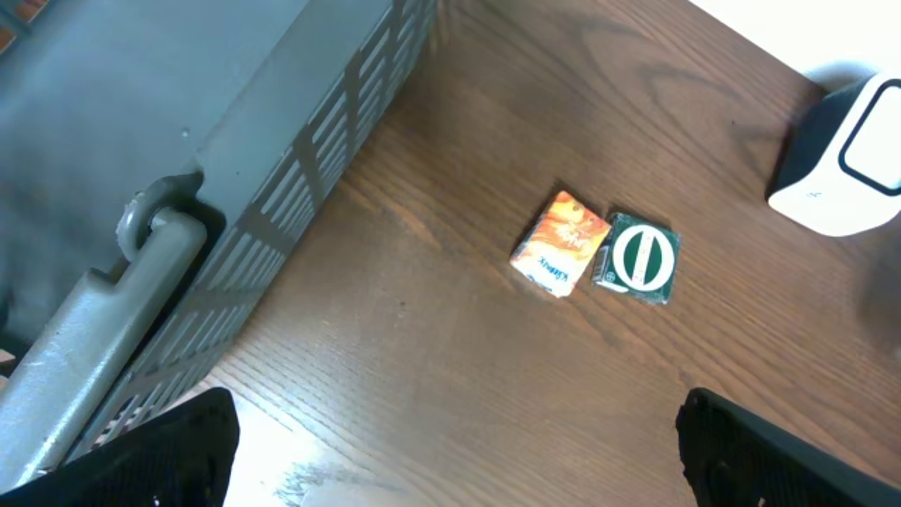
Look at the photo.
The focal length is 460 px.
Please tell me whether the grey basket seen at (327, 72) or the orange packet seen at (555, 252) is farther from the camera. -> the orange packet
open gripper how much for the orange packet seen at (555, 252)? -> about 0.053 meters
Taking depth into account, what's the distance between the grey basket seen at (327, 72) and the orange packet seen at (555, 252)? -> about 0.240 meters
